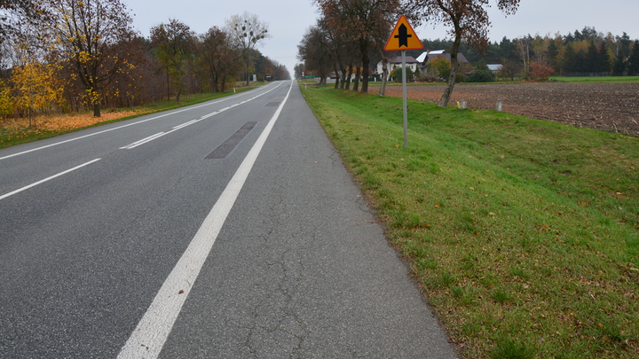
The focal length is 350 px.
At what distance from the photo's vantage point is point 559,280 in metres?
3.12

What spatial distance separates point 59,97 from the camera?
57.9 feet

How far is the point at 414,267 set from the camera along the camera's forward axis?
3.30 metres

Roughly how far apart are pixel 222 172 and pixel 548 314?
534 centimetres

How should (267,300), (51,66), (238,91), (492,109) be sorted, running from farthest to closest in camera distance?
(238,91) > (492,109) > (51,66) > (267,300)

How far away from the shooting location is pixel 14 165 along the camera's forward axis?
7.50m

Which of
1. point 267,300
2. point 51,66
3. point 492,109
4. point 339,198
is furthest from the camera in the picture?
point 492,109

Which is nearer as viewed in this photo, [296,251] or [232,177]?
[296,251]

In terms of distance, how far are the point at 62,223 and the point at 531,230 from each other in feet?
18.6

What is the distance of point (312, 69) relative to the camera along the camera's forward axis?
215 ft

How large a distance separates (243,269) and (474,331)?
1932 mm

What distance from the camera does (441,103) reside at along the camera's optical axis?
66.9 feet

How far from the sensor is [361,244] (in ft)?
12.3

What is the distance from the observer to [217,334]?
2.39 meters

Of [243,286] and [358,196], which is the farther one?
[358,196]

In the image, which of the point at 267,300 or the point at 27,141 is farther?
the point at 27,141

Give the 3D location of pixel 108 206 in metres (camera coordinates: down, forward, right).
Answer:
(0.37, 4.88, -2.91)

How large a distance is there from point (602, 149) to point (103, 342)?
43.4 feet

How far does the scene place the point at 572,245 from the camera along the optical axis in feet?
13.2

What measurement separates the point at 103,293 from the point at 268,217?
6.48 feet

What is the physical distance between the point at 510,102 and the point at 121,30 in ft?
86.4

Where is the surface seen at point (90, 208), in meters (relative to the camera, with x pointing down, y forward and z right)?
(0.40, 4.78, -3.09)

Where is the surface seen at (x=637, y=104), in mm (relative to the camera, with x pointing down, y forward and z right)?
(-4384, 20531, 18490)
